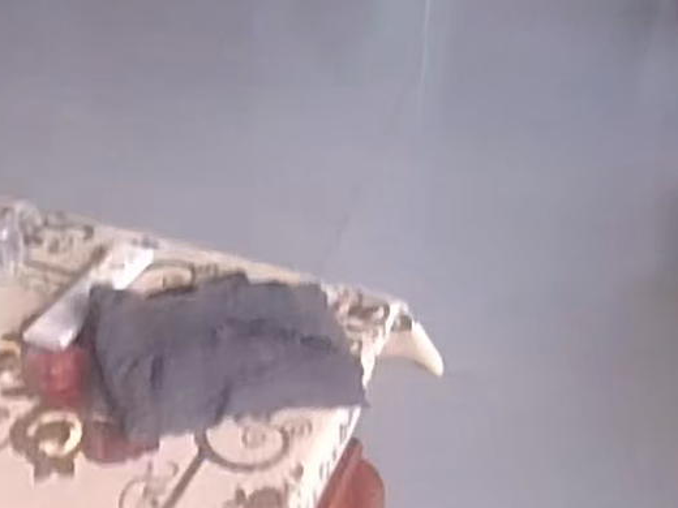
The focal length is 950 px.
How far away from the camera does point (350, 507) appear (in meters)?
0.898

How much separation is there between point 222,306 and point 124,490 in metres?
0.168

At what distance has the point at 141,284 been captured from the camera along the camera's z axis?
819 millimetres

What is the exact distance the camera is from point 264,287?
79.2 cm

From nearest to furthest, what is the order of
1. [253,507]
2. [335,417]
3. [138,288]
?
[253,507] < [335,417] < [138,288]

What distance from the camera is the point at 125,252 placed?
858 millimetres

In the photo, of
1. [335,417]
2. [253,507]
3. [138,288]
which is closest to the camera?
[253,507]

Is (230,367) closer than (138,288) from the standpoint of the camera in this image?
Yes

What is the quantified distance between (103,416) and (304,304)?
0.194m

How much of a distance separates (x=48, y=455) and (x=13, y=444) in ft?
0.092

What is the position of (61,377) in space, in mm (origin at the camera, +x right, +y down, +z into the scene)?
(-210, 93, 730)

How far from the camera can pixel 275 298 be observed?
0.786m

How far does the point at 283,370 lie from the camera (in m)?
0.724

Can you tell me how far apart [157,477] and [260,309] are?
6.42 inches

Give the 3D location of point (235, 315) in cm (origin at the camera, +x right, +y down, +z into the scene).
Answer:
(-8.1, 4.8, 74.6)

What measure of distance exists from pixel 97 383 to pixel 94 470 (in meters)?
0.080

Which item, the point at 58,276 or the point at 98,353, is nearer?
the point at 98,353

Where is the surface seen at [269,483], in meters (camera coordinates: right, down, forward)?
(-0.048, 0.157, 0.653)

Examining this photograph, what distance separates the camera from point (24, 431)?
682mm

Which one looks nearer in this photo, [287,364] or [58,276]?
[287,364]

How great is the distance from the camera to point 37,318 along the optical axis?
2.549ft

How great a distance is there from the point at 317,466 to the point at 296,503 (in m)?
0.041

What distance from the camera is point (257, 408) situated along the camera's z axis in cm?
70.7
